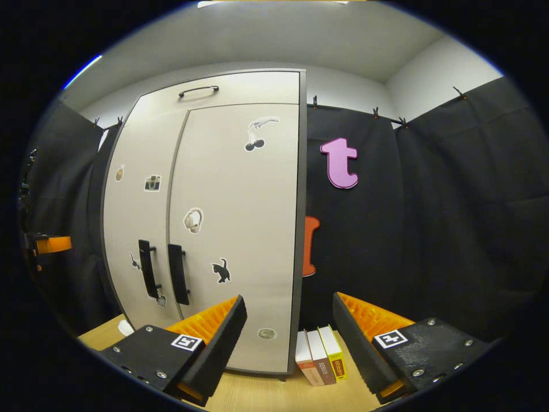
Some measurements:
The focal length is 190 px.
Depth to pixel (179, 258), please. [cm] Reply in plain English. The camera is 28.3 cm from pixel (179, 258).
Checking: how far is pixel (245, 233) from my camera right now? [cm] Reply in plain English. Estimated at 32.6 cm.
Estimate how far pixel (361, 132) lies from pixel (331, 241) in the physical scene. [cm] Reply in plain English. They're about 69.8 cm apart.
